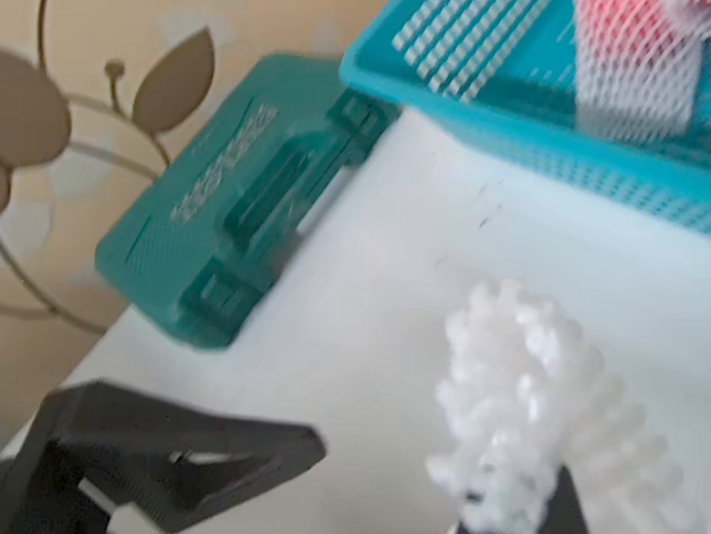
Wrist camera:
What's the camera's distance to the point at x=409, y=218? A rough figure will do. Approximately 491 mm.
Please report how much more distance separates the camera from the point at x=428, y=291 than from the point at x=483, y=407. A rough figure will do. The point at x=428, y=291 sits 342 mm further back.
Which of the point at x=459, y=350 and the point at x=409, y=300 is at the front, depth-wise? The point at x=459, y=350 is in front.
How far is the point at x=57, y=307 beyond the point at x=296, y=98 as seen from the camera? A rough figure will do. Roughly 151 mm.
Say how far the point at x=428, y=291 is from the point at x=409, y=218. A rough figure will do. Roughly 71 mm in a straight line.
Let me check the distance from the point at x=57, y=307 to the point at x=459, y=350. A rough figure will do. roughly 690 mm
